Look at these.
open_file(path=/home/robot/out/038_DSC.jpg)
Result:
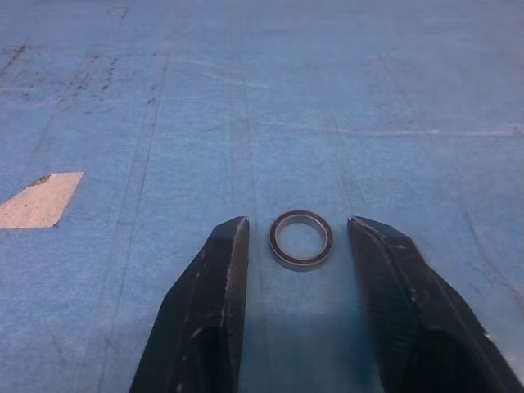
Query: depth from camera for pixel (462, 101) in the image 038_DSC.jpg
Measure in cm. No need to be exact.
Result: Approx. 16 centimeters.
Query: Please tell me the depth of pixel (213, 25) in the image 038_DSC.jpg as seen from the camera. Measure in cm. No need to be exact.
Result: Approx. 21 centimeters.
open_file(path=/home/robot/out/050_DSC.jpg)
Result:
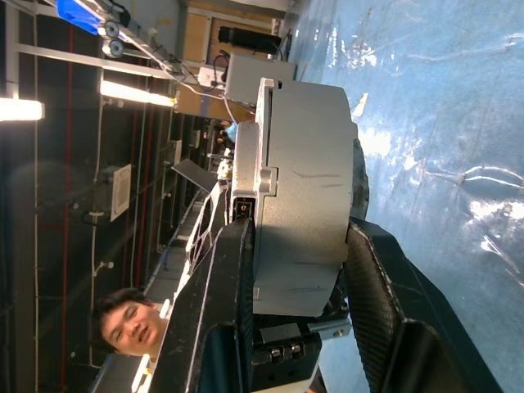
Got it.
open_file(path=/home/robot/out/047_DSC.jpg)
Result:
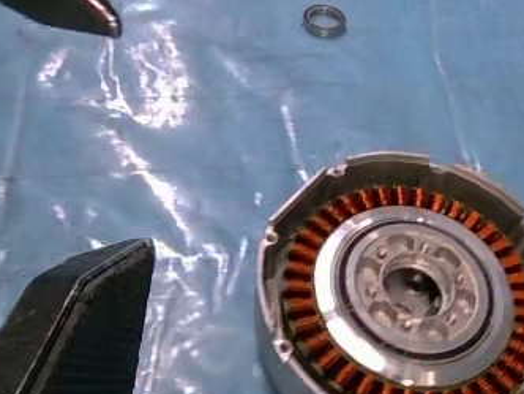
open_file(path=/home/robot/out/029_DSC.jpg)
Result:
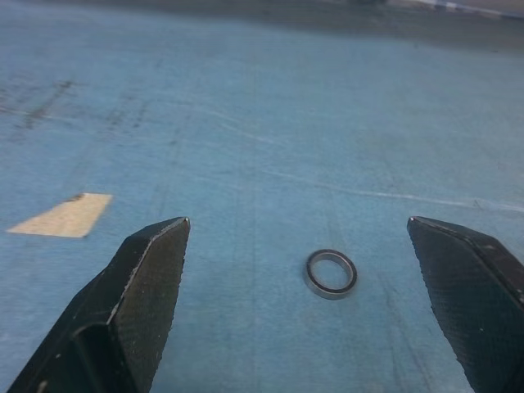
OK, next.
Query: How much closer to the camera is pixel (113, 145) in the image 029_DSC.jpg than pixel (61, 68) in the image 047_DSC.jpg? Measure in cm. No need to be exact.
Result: 8 centimeters.
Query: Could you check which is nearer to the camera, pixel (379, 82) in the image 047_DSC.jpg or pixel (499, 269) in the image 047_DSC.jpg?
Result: Pixel (499, 269) in the image 047_DSC.jpg.
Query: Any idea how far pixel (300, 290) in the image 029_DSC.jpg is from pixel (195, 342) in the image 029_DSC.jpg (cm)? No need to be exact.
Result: Approx. 4 centimeters.
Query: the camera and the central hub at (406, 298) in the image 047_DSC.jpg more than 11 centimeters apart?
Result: Yes.
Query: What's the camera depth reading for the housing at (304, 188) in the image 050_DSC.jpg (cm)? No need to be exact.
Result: Approx. 9 centimeters.
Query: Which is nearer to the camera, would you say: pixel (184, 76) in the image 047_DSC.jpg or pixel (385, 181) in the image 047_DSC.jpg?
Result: Pixel (385, 181) in the image 047_DSC.jpg.
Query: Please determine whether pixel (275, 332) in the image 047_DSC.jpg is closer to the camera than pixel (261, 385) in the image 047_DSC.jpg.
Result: Yes.
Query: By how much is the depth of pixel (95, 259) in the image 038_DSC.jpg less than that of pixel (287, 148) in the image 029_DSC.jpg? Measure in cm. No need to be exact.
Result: 9 centimeters.
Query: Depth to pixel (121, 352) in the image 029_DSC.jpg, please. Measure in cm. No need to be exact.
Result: Approx. 6 centimeters.
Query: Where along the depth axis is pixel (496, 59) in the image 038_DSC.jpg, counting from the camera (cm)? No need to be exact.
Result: Approx. 18 centimeters.
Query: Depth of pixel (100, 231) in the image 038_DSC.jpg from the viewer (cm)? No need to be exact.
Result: Approx. 11 centimeters.
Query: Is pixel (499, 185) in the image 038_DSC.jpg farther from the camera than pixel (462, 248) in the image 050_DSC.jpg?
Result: No.
